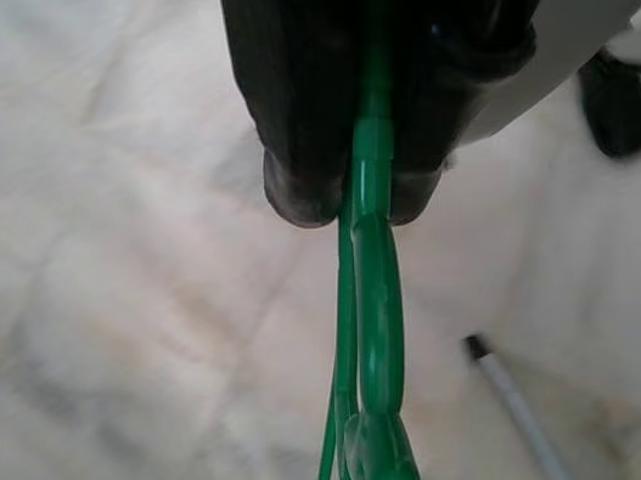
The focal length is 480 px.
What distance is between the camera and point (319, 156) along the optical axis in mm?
69

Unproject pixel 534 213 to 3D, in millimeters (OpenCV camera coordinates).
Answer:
(262, -32, 599)

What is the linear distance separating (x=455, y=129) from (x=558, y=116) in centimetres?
61.9

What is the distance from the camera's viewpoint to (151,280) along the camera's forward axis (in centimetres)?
59.2

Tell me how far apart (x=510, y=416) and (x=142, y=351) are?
1.486 feet

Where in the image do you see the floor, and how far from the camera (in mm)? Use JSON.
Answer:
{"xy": [108, 269], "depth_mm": 593}

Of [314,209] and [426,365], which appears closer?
[314,209]

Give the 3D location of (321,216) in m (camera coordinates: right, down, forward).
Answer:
(0.000, -0.004, 0.084)

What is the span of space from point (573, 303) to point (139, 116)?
0.578 metres

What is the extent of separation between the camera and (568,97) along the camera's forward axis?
60.5cm

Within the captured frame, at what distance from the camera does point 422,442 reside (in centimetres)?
57.6

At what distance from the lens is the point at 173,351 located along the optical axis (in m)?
0.588

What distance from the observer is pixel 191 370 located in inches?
23.10

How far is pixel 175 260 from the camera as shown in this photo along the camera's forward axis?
594mm

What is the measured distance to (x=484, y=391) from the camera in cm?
57.7

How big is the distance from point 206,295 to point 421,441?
1.038 ft

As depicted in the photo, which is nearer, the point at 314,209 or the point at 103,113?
the point at 314,209

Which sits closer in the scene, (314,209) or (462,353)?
(314,209)
